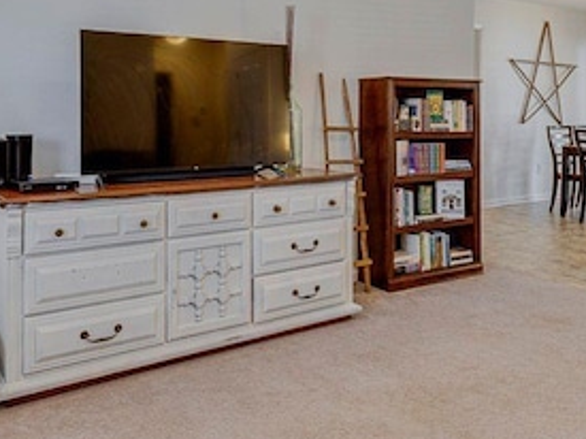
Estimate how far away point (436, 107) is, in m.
4.105
